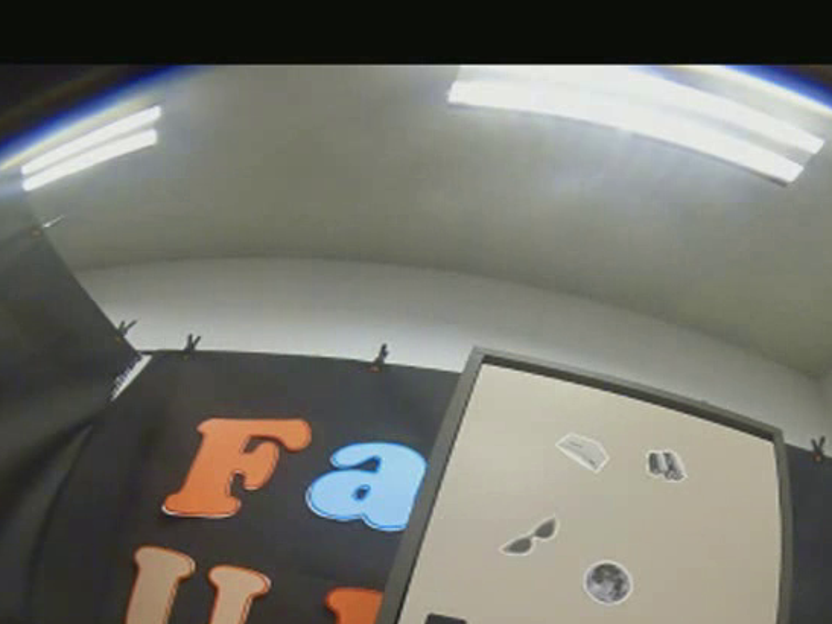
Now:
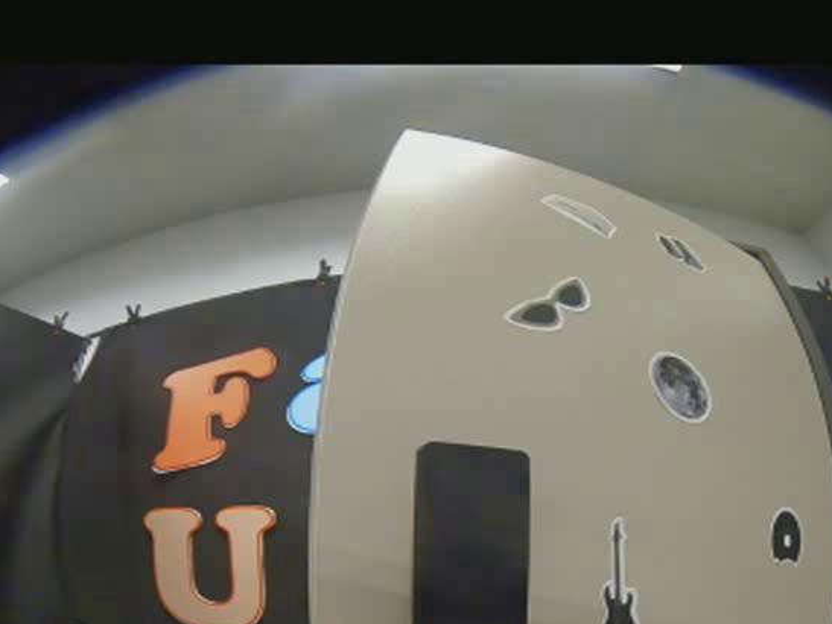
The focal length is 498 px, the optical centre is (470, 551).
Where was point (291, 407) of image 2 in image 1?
[313, 487]
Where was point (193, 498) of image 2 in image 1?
[191, 546]
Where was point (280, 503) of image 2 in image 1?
[279, 576]
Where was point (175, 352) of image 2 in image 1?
[219, 398]
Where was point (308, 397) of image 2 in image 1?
[331, 484]
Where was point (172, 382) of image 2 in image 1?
[207, 428]
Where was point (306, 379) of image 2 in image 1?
[335, 464]
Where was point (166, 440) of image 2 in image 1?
[183, 484]
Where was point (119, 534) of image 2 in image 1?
[101, 559]
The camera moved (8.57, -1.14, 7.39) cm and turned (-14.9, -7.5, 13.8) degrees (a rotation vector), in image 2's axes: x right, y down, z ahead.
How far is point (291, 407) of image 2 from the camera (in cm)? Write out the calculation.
In image 1: (313, 487)
Lens distortion: too large to triangulate
Depth ≈ 84.6 cm
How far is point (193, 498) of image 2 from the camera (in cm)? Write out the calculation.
In image 1: (191, 546)
Lens distortion: too large to triangulate
Depth ≈ 84.8 cm
